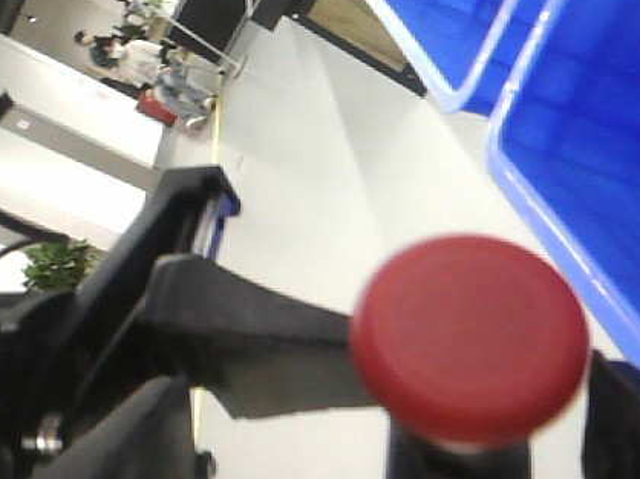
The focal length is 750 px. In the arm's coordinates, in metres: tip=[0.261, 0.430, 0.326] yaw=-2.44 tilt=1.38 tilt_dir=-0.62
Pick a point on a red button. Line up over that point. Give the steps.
Red button: at (472, 338)
Spot straight below the gripper: (393, 424)
Gap right in the image ≈ 0.013 m
Gap up in the image ≈ 0.010 m
Image right, in the arm's axes = (cos(yaw), sin(yaw)) = (cos(-2.44), sin(-2.44)) = (-0.764, -0.645)
Image up, in the arm's axes = (-sin(yaw), cos(yaw)) = (0.645, -0.764)
Move = gap right · image right + gap up · image up = 0.013 · (-0.764, -0.645) + 0.010 · (0.645, -0.764) = (-0.003, -0.016) m
Goal = tip + move = (0.261, 0.430) + (-0.003, -0.016) = (0.258, 0.414) m
Distance to move = √((-0.003)² + (-0.016)²) = 0.016 m
Already lined up (within 0.02 m)? 0.016 < 0.02, so yes
